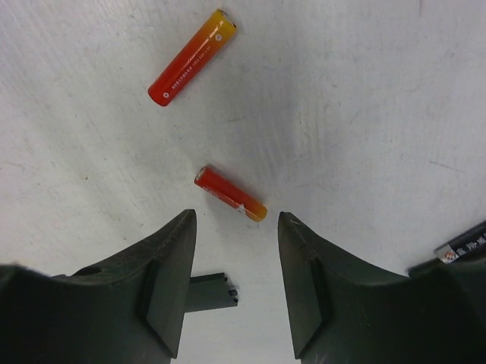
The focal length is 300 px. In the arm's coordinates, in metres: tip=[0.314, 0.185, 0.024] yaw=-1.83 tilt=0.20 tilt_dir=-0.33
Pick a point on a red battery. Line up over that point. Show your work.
Red battery: pixel (208, 180)
Where the gripper would land: (235, 203)
Offset right in the image ≈ -0.014 m
Offset up in the image ≈ 0.014 m
Image right, in the arm's axes = (cos(yaw), sin(yaw)) = (cos(-1.83), sin(-1.83)) = (-0.256, -0.967)
Image up, in the arm's axes = (-sin(yaw), cos(yaw)) = (0.967, -0.256)
Move = offset right · image right + offset up · image up = -0.014 · (-0.256, -0.967) + 0.014 · (0.967, -0.256) = (0.017, 0.010) m
New position = tip + move = (0.314, 0.185) + (0.017, 0.010) = (0.331, 0.195) m
Distance to move = √(0.017² + 0.010²) = 0.01972 m
Lined up to begin with (within 0.02 m)? 0.01972 < 0.02, so yes
